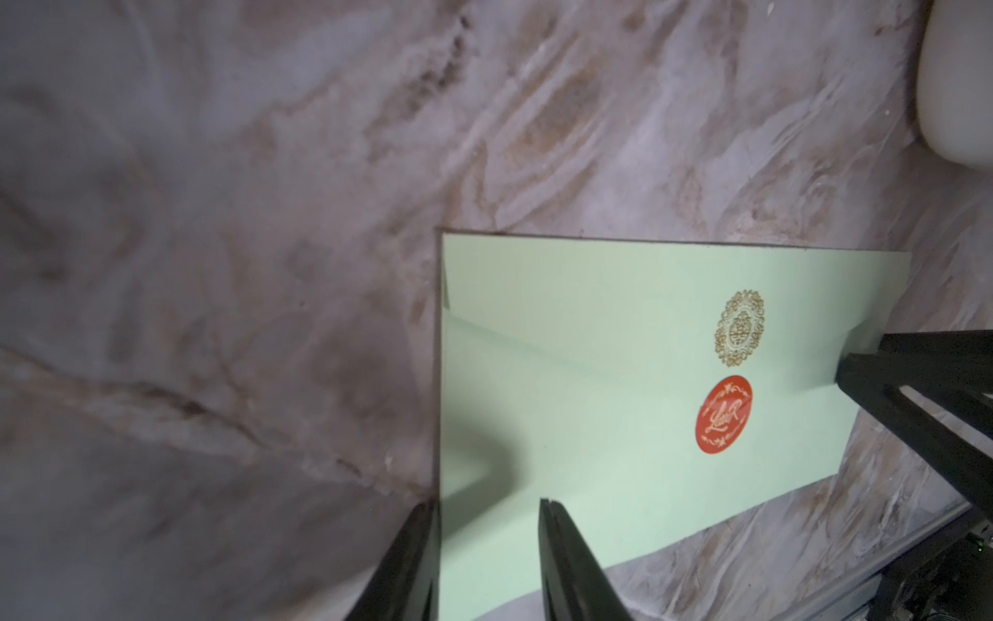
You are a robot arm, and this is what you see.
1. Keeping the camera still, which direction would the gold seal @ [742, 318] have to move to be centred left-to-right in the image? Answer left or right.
left
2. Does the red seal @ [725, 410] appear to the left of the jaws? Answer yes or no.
no
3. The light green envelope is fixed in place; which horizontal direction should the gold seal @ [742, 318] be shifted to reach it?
left
